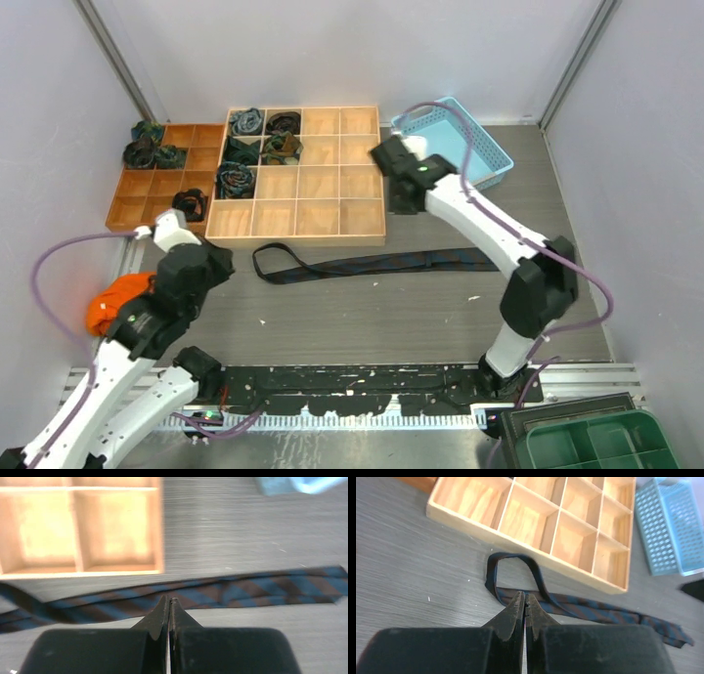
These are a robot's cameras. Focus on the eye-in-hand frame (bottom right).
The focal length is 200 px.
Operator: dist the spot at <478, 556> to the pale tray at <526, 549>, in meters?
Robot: 0.087 meters.
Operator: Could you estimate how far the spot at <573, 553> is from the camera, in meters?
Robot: 0.459 meters.
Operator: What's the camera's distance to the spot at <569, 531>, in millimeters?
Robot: 463 millimeters.
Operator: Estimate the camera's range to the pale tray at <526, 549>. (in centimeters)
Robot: 35.4 centimeters.
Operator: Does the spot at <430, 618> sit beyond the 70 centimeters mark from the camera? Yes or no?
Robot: No.
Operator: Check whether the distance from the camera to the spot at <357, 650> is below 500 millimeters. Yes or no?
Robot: Yes.
